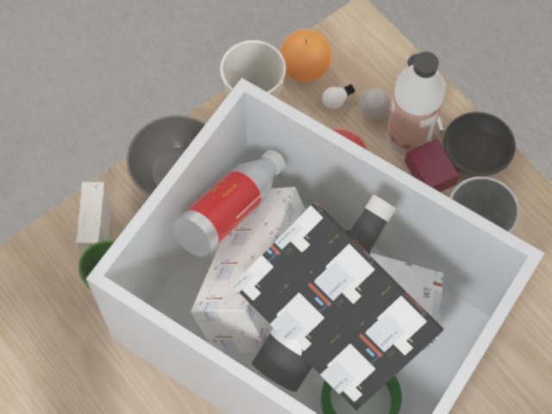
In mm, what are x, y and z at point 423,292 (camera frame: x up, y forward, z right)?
(-101, 1316, 173)

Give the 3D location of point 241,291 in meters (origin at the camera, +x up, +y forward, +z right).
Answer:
(-0.092, 1.225, -0.037)

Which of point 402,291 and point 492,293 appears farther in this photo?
point 492,293

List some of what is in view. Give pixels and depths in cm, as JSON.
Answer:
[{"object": "bottle", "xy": [227, 203], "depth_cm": 129.2}, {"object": "bulb", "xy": [336, 96], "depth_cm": 152.5}]

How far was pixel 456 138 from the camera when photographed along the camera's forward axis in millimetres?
1524

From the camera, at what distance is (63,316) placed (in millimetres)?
1428

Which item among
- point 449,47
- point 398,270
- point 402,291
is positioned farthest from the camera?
point 449,47

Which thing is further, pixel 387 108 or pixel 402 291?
pixel 387 108

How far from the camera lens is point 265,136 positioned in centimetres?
138.0

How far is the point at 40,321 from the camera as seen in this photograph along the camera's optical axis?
1.425 m

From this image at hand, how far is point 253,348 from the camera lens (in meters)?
1.282

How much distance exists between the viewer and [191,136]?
59.57 inches

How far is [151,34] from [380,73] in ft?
2.916

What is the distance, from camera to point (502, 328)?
142.3 centimetres

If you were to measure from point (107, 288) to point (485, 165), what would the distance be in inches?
22.48

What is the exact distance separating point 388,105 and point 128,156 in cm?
35.6

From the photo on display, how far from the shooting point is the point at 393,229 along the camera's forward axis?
138.1 cm

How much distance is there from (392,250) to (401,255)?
13 mm
